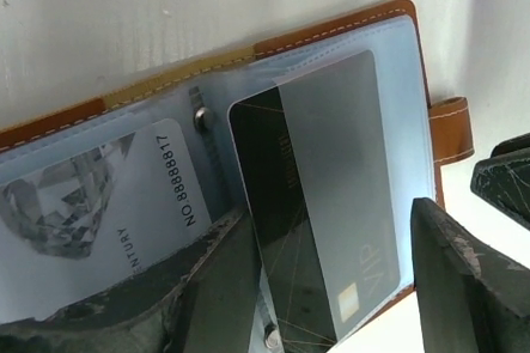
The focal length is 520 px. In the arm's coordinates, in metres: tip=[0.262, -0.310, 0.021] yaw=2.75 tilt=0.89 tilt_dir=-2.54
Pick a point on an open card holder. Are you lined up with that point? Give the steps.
Open card holder: at (328, 28)
Spot straight below the gripper: (334, 209)
Error right in the image ≈ 0.008 m
Error up in the image ≈ 0.052 m
Image right, in the arm's axes = (cos(yaw), sin(yaw)) = (cos(2.75), sin(2.75)) = (-0.924, 0.382)
Image up, in the arm's axes = (-sin(yaw), cos(yaw)) = (-0.382, -0.924)
Move = error right × image right + error up × image up = 0.008 × (-0.924, 0.382) + 0.052 × (-0.382, -0.924) = (-0.027, -0.045) m
Target = tip + move = (0.262, -0.310) + (-0.027, -0.045) = (0.235, -0.355) m
Length of the move = √((-0.027)² + (-0.045)²) = 0.052 m
Lined up (within 0.02 m)? 0.052 ≥ 0.02, so no
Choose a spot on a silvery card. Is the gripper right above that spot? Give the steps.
Silvery card: at (328, 181)
Spot straight below the gripper: (334, 209)
Error right in the image ≈ -0.003 m
Error up in the image ≈ 0.010 m
Image right, in the arm's axes = (cos(yaw), sin(yaw)) = (cos(2.75), sin(2.75)) = (-0.924, 0.382)
Image up, in the arm's axes = (-sin(yaw), cos(yaw)) = (-0.382, -0.924)
Move = error right × image right + error up × image up = -0.003 × (-0.924, 0.382) + 0.010 × (-0.382, -0.924) = (-0.001, -0.010) m
Target = tip + move = (0.262, -0.310) + (-0.001, -0.010) = (0.261, -0.320) m
Length of the move = √((-0.001)² + (-0.010)²) = 0.010 m
Lined up (within 0.02 m)? 0.010 < 0.02, so yes
